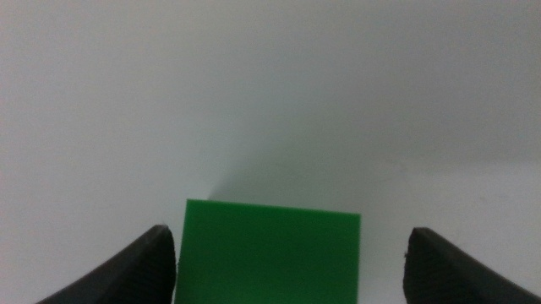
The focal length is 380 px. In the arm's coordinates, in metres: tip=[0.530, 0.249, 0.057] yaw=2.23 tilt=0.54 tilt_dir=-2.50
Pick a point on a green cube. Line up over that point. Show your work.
Green cube: at (270, 254)
Where the gripper would land: (291, 253)
Gap right in the image ≈ -0.007 m
Gap up in the image ≈ 0.001 m
Image right, in the arm's axes = (cos(yaw), sin(yaw)) = (cos(2.23), sin(2.23)) = (-0.612, 0.790)
Image up, in the arm's axes = (-sin(yaw), cos(yaw)) = (-0.790, -0.612)
Move = gap right × image right + gap up × image up = -0.007 × (-0.612, 0.790) + 0.001 × (-0.790, -0.612) = (0.003, -0.006) m
Target = tip + move = (0.530, 0.249) + (0.003, -0.006) = (0.533, 0.243) m
Distance to move = √(0.003² + (-0.006)²) = 0.007 m
Lined up to begin with (within 0.02 m)? 0.007 < 0.02, so yes
